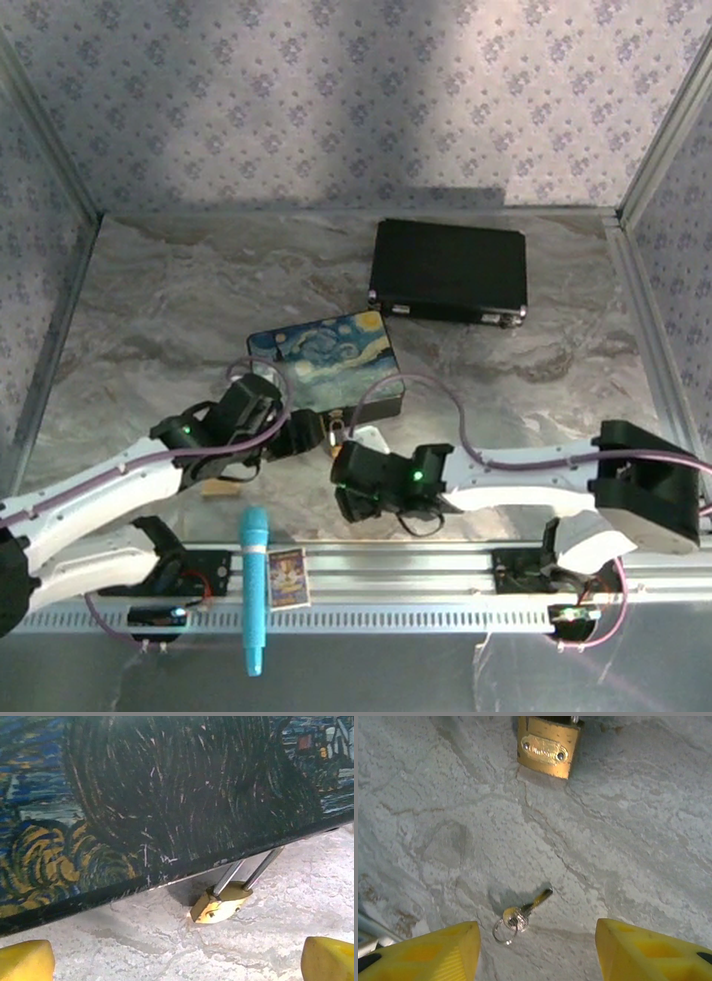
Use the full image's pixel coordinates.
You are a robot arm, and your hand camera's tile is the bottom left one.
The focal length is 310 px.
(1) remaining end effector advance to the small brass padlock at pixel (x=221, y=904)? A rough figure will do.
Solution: I'd say 7 cm.
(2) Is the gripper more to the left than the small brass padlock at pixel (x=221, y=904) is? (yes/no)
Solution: Yes.
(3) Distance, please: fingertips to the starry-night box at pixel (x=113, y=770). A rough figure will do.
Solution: I'd put it at 6 cm.
